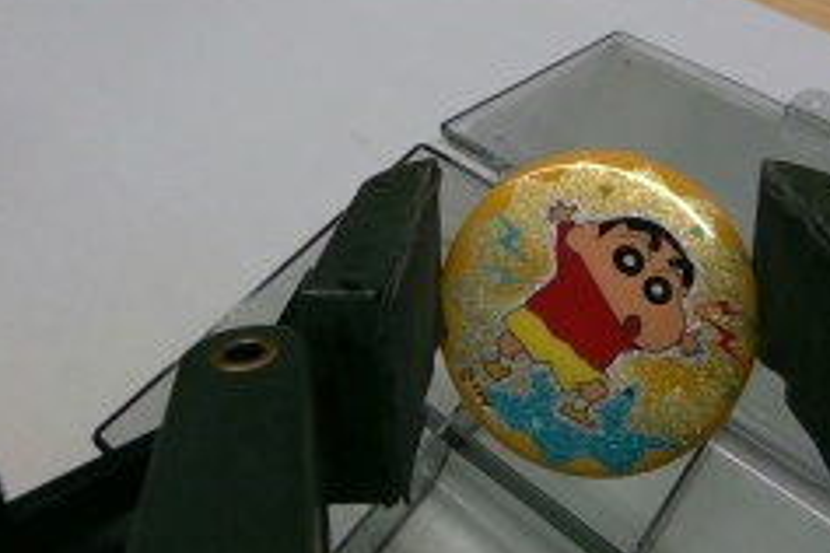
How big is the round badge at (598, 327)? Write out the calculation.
Actual size ≈ 3.7 cm
Endpoints: (598, 155), (598, 474)
Apparent size = 474 - 155 = 319 px
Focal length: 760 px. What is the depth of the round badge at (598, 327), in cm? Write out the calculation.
Distance from the camera = focal length × actual size / apparent size = 760 × 3.7 / 319 = 8.8 cm
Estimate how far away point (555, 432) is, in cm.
8.6
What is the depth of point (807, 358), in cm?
8.1
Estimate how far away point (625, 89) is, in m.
0.316
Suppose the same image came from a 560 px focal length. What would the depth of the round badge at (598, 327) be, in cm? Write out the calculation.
Distance from the camera = focal length × actual size / apparent size = 560 × 3.7 / 319 = 6.5 cm
